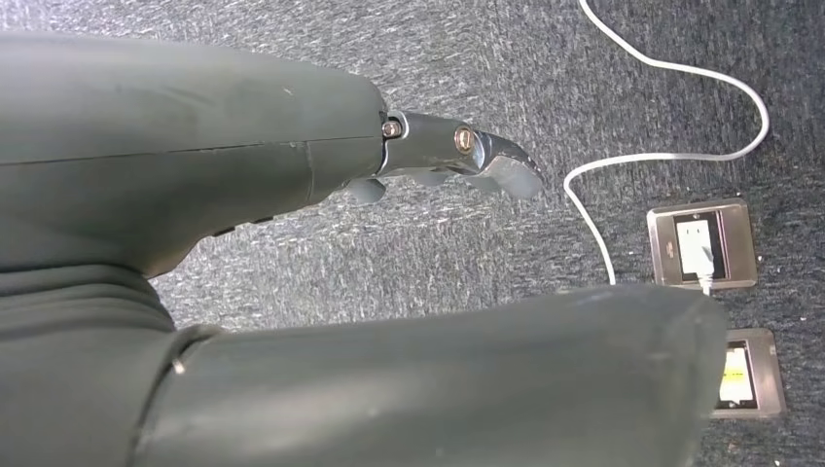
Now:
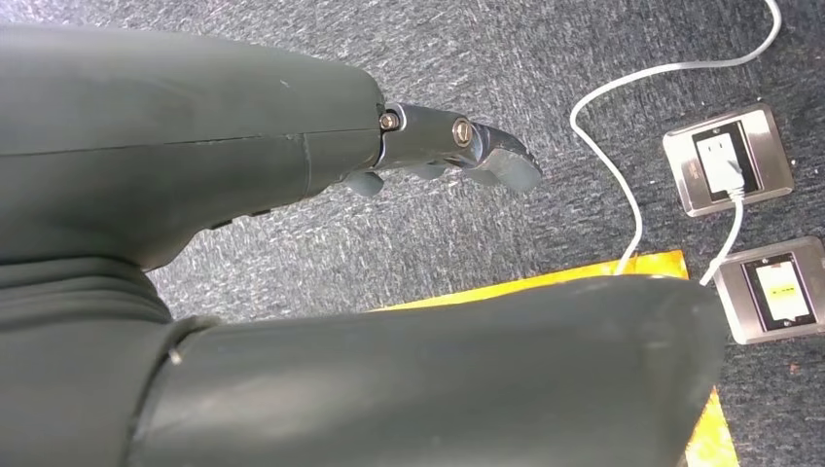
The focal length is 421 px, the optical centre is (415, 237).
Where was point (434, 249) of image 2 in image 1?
[414, 280]
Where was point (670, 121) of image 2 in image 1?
[656, 199]
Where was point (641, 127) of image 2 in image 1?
[629, 200]
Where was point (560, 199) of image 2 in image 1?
[543, 254]
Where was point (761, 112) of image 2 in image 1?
[738, 206]
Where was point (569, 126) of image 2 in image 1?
[562, 187]
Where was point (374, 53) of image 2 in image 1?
[384, 79]
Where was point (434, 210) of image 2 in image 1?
[420, 242]
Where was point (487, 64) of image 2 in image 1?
[493, 112]
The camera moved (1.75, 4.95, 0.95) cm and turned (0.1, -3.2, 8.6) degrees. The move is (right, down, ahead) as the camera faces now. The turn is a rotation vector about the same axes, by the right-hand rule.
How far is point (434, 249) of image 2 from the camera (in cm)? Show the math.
In image 1: (414, 280)
Lens distortion: small
Without the rotation = (414, 280) rotated by (-0.1, 3.2, -8.6) degrees = (444, 279)
Shift in y = 279 − 249 = 30 px
Pixels from centre = 279 − 237 = 42 px
Depth = (focal length × move down − pixels from centre × move ahead) / shift = (421 × 4.95 − 42 × 0.95) / 30 = (2083.95 − 39.9) / 30 = 2044.05 / 30 = 68.1 cm
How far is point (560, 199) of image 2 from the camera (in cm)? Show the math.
In image 1: (543, 254)
Lens distortion: small
Without the rotation = (543, 254) rotated by (-0.1, 3.2, -8.6) degrees = (570, 234)
Shift in y = 234 − 199 = 35 px
Pixels from centre = 234 − 237 = -3 px
Depth = (focal length × move down − pixels from centre × move ahead) / shift = (421 × 4.95 − (-3) × 0.95) / 35 = (2083.95 − (-2.85)) / 35 = 2086.8 / 35 = 59.6 cm
